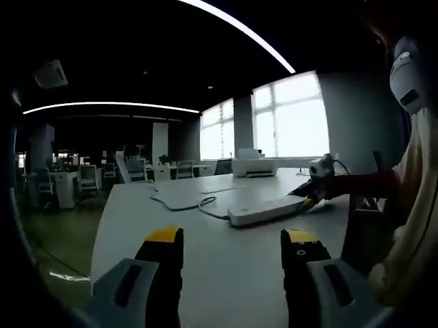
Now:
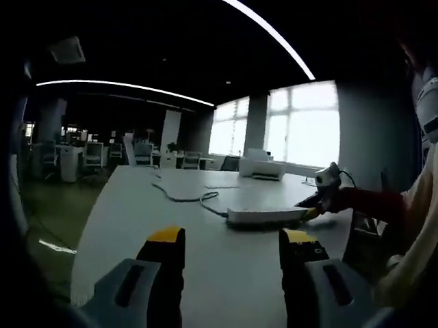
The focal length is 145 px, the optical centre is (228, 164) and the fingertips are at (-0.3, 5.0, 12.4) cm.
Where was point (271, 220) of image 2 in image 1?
[270, 216]
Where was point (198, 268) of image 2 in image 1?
[199, 272]
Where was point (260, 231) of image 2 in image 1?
[259, 226]
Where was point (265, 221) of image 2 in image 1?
[264, 218]
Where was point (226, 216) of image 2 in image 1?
[227, 219]
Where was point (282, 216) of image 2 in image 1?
[280, 211]
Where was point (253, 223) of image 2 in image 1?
[253, 221]
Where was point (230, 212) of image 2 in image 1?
[230, 214]
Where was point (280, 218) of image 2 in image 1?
[278, 213]
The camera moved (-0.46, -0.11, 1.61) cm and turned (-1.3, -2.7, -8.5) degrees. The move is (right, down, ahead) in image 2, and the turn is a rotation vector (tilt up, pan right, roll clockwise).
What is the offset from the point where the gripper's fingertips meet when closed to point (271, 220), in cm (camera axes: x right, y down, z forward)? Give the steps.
Same point in image 1: (270, 216)
Lens distortion: small
With the camera's turn undone = (270, 216) rotated by (1.3, 2.7, 8.5) degrees = (269, 219)
Disparity in x = 269 - 271 = -2 px, too small to triangulate
Depth by eye ≈ 31.3 cm
Right of the camera ≈ 10.0 cm
Down from the camera ≈ 13.2 cm
From the fingertips = (right, down, depth) - fingertips = (10.0, 13.2, 31.3) - (-0.3, 5.0, 12.4) = (10.3, 8.2, 18.9) cm
Between the fingers? no
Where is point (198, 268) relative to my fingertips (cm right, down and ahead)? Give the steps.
Same point in image 1: (199, 272)
Lens distortion: too large to triangulate
Depth by eye ≈ 15.4 cm
Right of the camera ≈ -4.1 cm
Down from the camera ≈ 14.1 cm
From the fingertips = (right, down, depth) - fingertips = (-4.1, 14.1, 15.4) - (-0.3, 5.0, 12.4) = (-3.8, 9.1, 3.0) cm
Between the fingers? no
